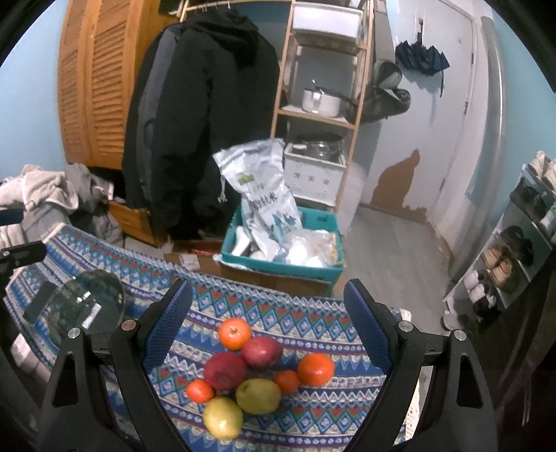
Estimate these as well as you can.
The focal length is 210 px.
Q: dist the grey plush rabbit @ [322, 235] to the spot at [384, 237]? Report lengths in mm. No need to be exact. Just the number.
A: Can't see any grey plush rabbit
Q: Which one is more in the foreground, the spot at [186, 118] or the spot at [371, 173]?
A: spot at [186, 118]
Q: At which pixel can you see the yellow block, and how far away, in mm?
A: Yellow block not visible
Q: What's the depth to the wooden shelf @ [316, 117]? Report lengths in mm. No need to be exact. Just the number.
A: 664
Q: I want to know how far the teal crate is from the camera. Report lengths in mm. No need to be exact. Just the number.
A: 625
